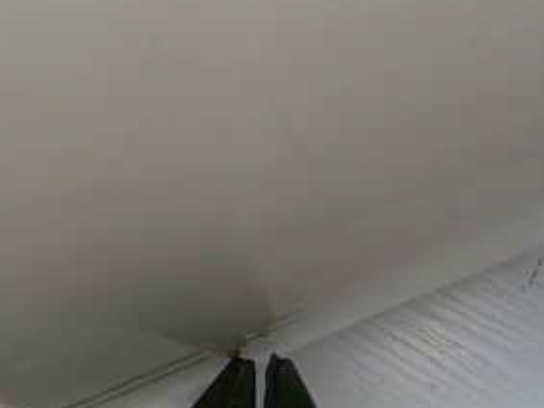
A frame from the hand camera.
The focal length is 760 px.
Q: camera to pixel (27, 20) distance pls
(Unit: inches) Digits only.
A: 3.1
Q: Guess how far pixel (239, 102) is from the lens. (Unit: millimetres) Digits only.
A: 89
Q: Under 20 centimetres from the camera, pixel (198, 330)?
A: Yes
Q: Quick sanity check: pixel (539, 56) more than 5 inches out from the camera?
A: No
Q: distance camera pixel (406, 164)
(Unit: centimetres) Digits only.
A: 10.1
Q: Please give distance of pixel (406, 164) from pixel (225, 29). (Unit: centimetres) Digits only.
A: 3.1
